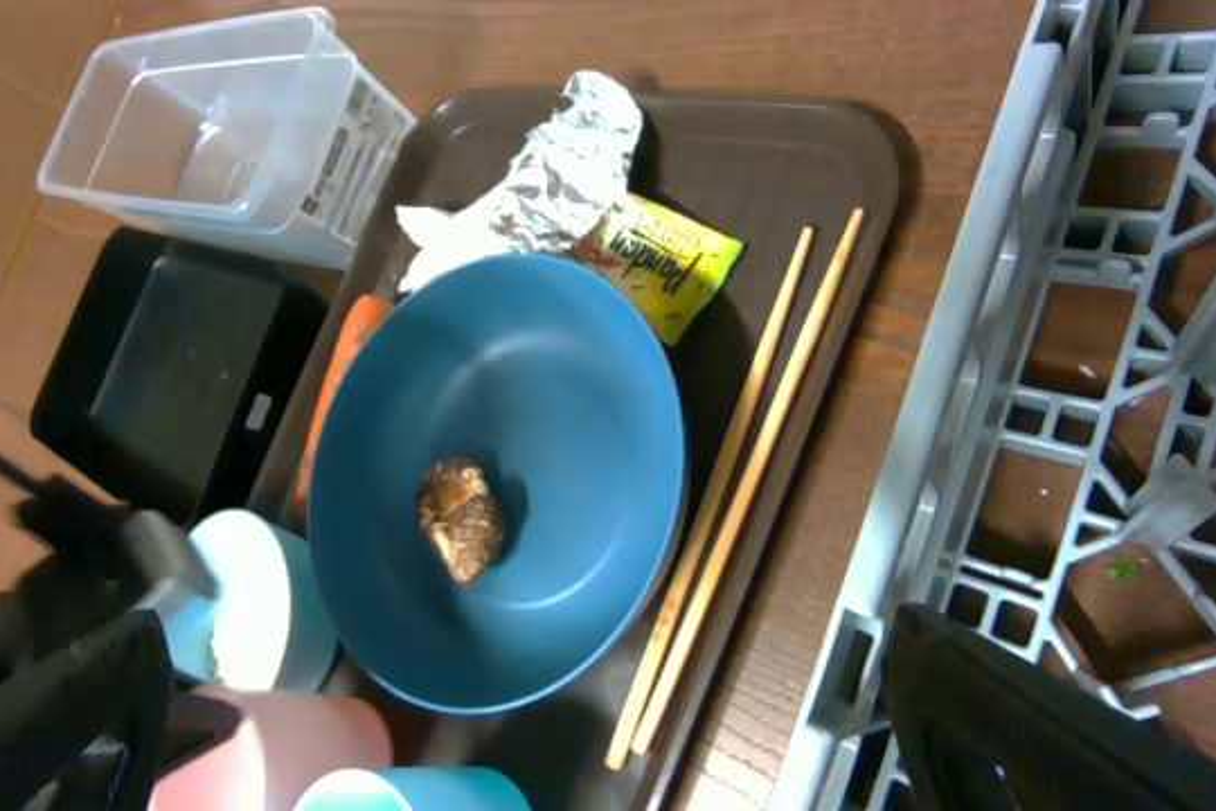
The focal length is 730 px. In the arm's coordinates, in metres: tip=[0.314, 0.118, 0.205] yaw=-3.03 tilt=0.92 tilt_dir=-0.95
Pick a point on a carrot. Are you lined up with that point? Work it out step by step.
Carrot: pixel (345, 350)
Spot straight below the gripper: (851, 666)
Gap right in the picture: about -0.247 m
Gap up in the picture: about 0.169 m
Picture right, in the arm's axes = (cos(yaw), sin(yaw)) = (cos(-3.03), sin(-3.03)) = (-0.994, -0.111)
Picture up, in the arm's axes = (-sin(yaw), cos(yaw)) = (0.111, -0.994)
Move = gap right * picture right + gap up * picture up = -0.247 * (-0.994, -0.111) + 0.169 * (0.111, -0.994) = (0.264, -0.141) m
Goal = tip + move = (0.314, 0.118) + (0.264, -0.141) = (0.578, -0.023) m
Distance to move = sqrt(0.264^2 + (-0.141)^2) = 0.299 m
Lined up (within 0.02 m)? 0.299 >= 0.02, so no
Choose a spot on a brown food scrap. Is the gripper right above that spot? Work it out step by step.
Brown food scrap: pixel (460, 517)
Spot straight below the gripper: (851, 666)
Gap right in the picture: about -0.160 m
Gap up in the picture: about 0.064 m
Picture right, in the arm's axes = (cos(yaw), sin(yaw)) = (cos(-3.03), sin(-3.03)) = (-0.994, -0.111)
Picture up, in the arm's axes = (-sin(yaw), cos(yaw)) = (0.111, -0.994)
Move = gap right * picture right + gap up * picture up = -0.160 * (-0.994, -0.111) + 0.064 * (0.111, -0.994) = (0.166, -0.046) m
Goal = tip + move = (0.314, 0.118) + (0.166, -0.046) = (0.480, 0.072) m
Distance to move = sqrt(0.166^2 + (-0.046)^2) = 0.172 m
Lined up (within 0.02 m)? 0.172 >= 0.02, so no
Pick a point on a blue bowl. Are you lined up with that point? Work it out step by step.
Blue bowl: pixel (510, 372)
Spot straight below the gripper: (851, 666)
Gap right in the picture: about -0.147 m
Gap up in the picture: about 0.141 m
Picture right, in the arm's axes = (cos(yaw), sin(yaw)) = (cos(-3.03), sin(-3.03)) = (-0.994, -0.111)
Picture up, in the arm's axes = (-sin(yaw), cos(yaw)) = (0.111, -0.994)
Move = gap right * picture right + gap up * picture up = -0.147 * (-0.994, -0.111) + 0.141 * (0.111, -0.994) = (0.162, -0.124) m
Goal = tip + move = (0.314, 0.118) + (0.162, -0.124) = (0.476, -0.006) m
Distance to move = sqrt(0.162^2 + (-0.124)^2) = 0.204 m
Lined up (within 0.02 m)? 0.204 >= 0.02, so no
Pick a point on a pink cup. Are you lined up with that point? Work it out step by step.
Pink cup: pixel (305, 735)
Spot straight below the gripper: (851, 666)
Gap right in the picture: about -0.213 m
Gap up in the picture: about -0.031 m
Picture right, in the arm's axes = (cos(yaw), sin(yaw)) = (cos(-3.03), sin(-3.03)) = (-0.994, -0.111)
Picture up, in the arm's axes = (-sin(yaw), cos(yaw)) = (0.111, -0.994)
Move = gap right * picture right + gap up * picture up = -0.213 * (-0.994, -0.111) + (-0.031) * (0.111, -0.994) = (0.208, 0.054) m
Goal = tip + move = (0.314, 0.118) + (0.208, 0.054) = (0.522, 0.172) m
Distance to move = sqrt(0.208^2 + 0.054^2) = 0.215 m
Lined up (within 0.02 m)? 0.215 >= 0.02, so no
